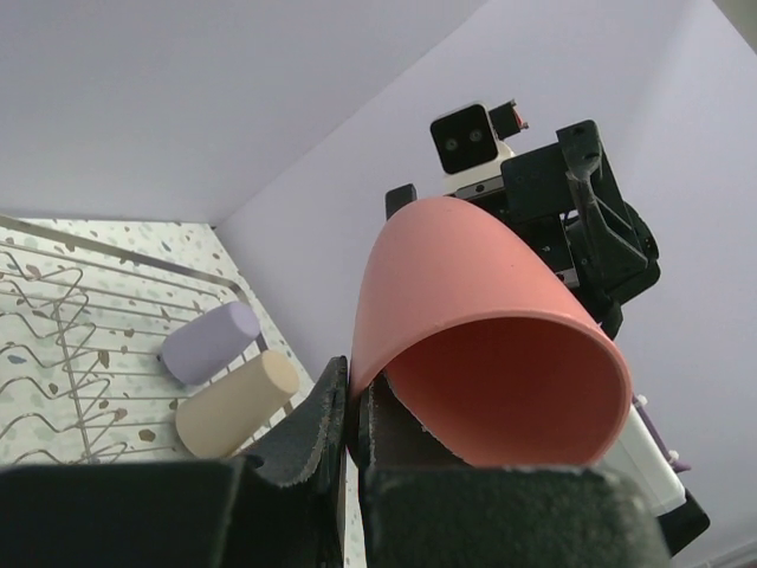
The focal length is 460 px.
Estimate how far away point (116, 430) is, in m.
0.487
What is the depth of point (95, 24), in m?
0.393
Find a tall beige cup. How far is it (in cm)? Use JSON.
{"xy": [237, 404], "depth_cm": 50.9}
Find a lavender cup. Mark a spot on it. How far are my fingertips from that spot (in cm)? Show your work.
Where the fingertips would meet: pixel (360, 364), depth ≈ 14.8 cm
Lavender cup: pixel (209, 341), depth ≈ 55.6 cm
Forward = object depth − fingertip depth = 55.6 − 14.8 = 40.8 cm
Right of the fingertips ≈ -20.5 cm
Down from the fingertips ≈ 4.0 cm
Total distance = √(forward² + right² + down²) = √(40.8² + (-20.5)² + 4.0²) = 45.8 cm
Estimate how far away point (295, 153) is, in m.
0.875
